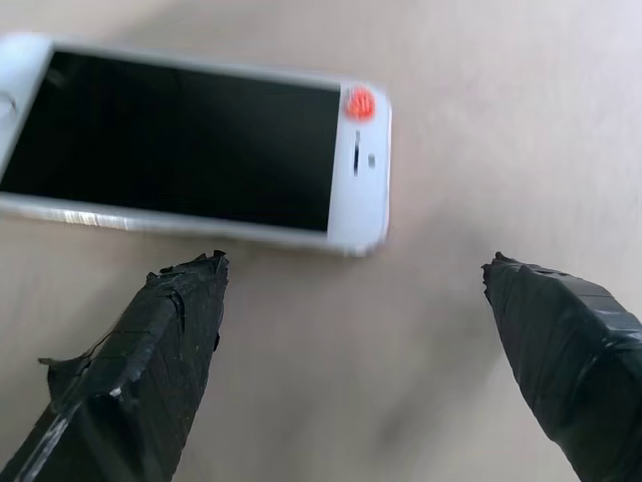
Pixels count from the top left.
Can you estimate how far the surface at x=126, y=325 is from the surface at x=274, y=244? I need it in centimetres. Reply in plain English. The straight-line distance between the surface at x=274, y=244 and the surface at x=126, y=325 is 5.6cm.
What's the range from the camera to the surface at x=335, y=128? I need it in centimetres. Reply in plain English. Relative to the camera, the surface at x=335, y=128 sits at a depth of 12.7cm.
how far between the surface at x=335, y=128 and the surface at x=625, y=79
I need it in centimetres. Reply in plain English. Measured in 3D, the distance from the surface at x=335, y=128 to the surface at x=625, y=79 is 12.8cm.
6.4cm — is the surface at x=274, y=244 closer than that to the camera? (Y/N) N
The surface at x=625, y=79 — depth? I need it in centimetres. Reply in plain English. The distance between the lens and the surface at x=625, y=79 is 15.9cm.
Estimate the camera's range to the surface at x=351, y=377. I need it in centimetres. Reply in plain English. By my estimate, the surface at x=351, y=377 is 10.5cm from the camera.
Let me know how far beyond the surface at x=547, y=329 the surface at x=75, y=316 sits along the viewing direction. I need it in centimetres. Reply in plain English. Behind the surface at x=547, y=329, at a greater camera distance, sits the surface at x=75, y=316, by 2.9cm.
